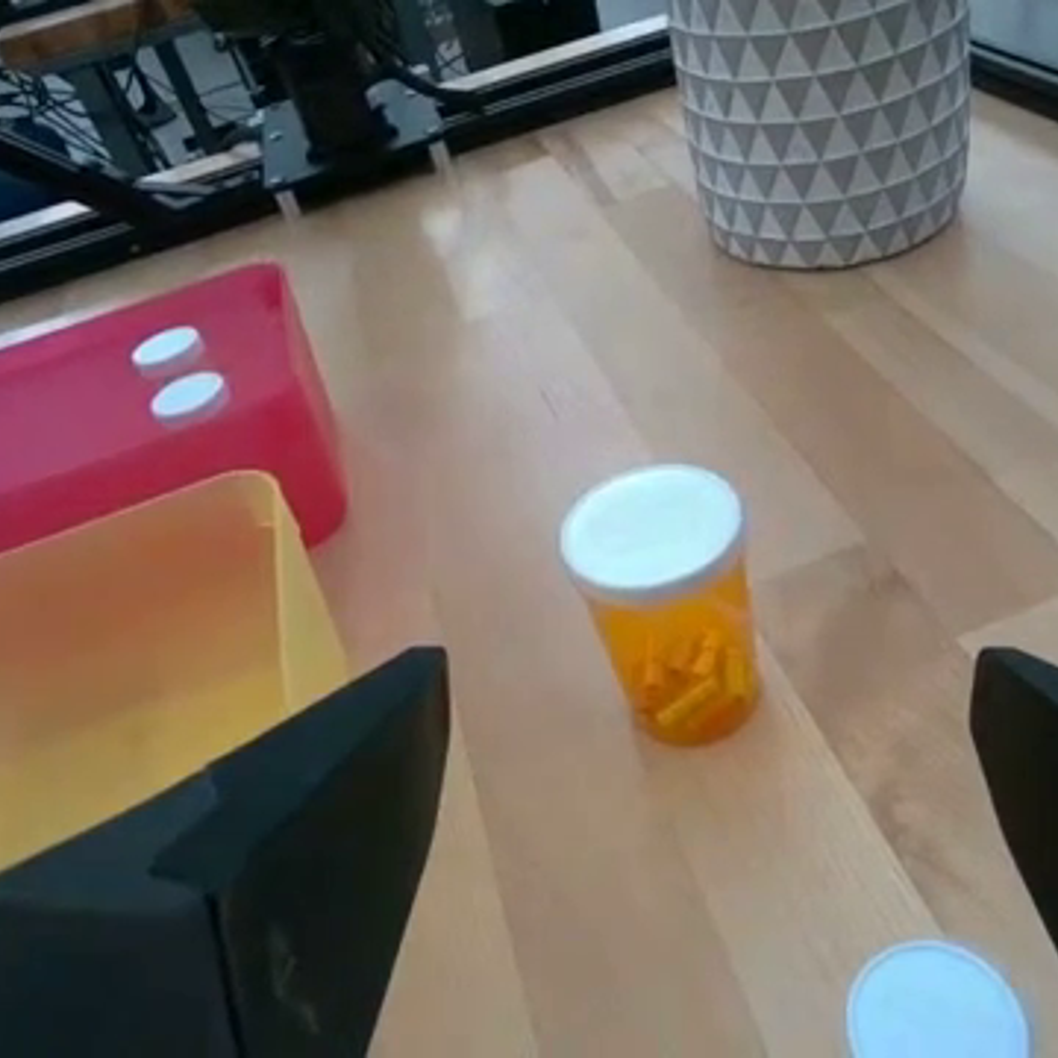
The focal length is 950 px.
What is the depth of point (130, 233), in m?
0.655
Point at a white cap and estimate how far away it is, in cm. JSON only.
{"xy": [933, 1000], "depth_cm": 14.0}
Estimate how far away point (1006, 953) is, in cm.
20.3
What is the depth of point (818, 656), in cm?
27.5
